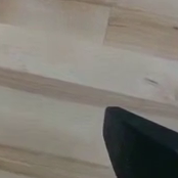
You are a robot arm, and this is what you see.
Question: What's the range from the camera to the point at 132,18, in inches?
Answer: 14.2 in

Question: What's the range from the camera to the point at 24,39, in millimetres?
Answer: 336 mm

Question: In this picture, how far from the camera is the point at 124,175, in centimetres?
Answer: 10.4 cm

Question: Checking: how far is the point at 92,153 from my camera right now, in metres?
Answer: 0.343 m

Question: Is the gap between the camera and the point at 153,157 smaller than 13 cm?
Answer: Yep

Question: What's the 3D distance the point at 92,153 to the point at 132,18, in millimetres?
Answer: 141 mm

